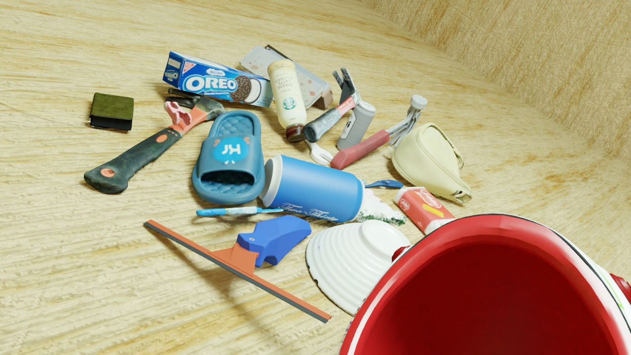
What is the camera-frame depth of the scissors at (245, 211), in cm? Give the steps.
Opposite edges: (196, 213), (282, 209)
True size parallel to the image plane: about 11.3 cm
Size in the image = sqrt((282 - 196)^2 + (213 - 209)^2) = 86 px
Focal length: about 450 px
Distance = focal length * true size / size in the image = 450 * 11.3 / 86 = 59.1 cm
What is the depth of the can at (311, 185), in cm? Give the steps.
Opposite edges: (265, 179), (362, 200)
True size parallel to the image plane: about 14.9 cm
Size in the image = sqrt((362 - 265)^2 + (200 - 179)^2) = 99 px
Distance = focal length * true size / size in the image = 450 * 14.9 / 99 = 67.7 cm
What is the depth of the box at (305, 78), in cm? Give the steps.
Opposite edges: (248, 52), (330, 103)
True size parallel to the image plane: about 23.0 cm
Size in the image = sqrt((330 - 248)^2 + (103 - 52)^2) = 97 px
Distance = focal length * true size / size in the image = 450 * 23.0 / 97 = 106.7 cm
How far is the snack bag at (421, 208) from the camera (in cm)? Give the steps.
Opposite edges: (402, 188), (440, 226)
True size parallel to the image plane: about 9.9 cm
Size in the image = sqrt((440 - 402)^2 + (226 - 188)^2) = 54 px
Distance = focal length * true size / size in the image = 450 * 9.9 / 54 = 82.5 cm
